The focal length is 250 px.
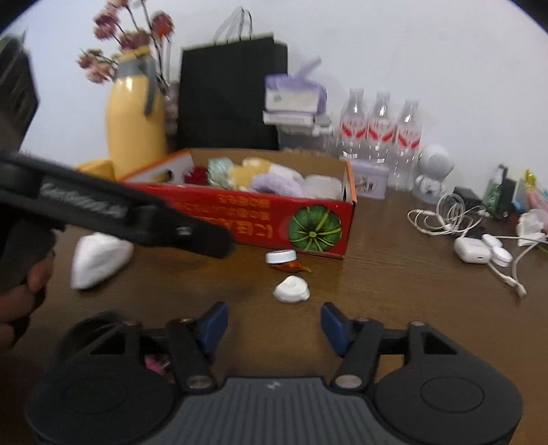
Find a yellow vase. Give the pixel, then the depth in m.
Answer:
(135,127), 0.418 m

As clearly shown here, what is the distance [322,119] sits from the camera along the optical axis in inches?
17.55

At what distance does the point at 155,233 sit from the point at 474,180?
0.691m

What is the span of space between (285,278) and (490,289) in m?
0.271

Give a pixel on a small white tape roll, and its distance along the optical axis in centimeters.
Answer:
(292, 289), 23.2 centimeters

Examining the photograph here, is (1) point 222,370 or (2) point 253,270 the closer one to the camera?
(1) point 222,370

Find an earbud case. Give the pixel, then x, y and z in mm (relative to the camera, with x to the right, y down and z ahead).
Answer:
(473,250), at (281, 6, 282)

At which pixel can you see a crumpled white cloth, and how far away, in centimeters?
(99, 258), 24.7 centimeters

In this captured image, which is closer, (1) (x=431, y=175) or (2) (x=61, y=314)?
(2) (x=61, y=314)

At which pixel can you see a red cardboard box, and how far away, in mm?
(247, 223), 288 mm

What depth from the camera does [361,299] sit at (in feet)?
0.766

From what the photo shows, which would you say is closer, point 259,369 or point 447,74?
point 259,369

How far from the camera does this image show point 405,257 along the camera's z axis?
29.7 cm

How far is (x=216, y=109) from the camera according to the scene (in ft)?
1.668

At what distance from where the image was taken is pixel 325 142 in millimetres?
464

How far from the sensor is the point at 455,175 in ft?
1.636

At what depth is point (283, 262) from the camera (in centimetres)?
25.9

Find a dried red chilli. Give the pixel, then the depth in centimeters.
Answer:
(291, 268), 26.2 centimeters

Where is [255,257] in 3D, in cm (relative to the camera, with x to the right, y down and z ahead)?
(-2.2, 1.3, 28.6)

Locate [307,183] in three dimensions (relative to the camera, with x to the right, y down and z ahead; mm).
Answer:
(52, -102, 406)

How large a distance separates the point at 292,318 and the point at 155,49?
0.587m

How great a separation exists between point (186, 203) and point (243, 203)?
74 mm

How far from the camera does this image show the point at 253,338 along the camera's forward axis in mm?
192
